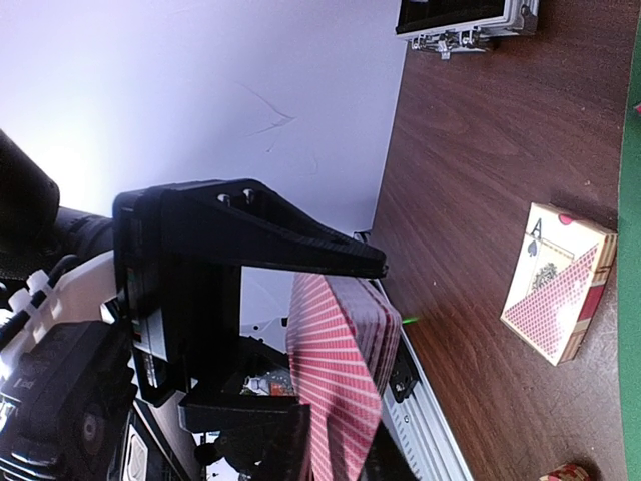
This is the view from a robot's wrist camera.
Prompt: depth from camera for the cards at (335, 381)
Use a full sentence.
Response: The picture puts the cards at (335, 381) at a depth of 96 millimetres.

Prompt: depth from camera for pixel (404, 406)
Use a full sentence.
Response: The picture puts pixel (404, 406) at a depth of 415 millimetres.

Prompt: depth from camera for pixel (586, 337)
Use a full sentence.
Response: The picture puts pixel (586, 337) at a depth of 170 millimetres.

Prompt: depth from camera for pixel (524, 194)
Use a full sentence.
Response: The picture puts pixel (524, 194) at a depth of 232 millimetres.

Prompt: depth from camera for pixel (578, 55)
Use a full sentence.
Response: The picture puts pixel (578, 55) at a depth of 161 millimetres.

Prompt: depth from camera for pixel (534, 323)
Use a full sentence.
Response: The picture puts pixel (534, 323) at a depth of 197 millimetres.

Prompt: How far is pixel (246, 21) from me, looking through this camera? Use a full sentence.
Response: Pixel (246, 21) is at a depth of 404 millimetres.

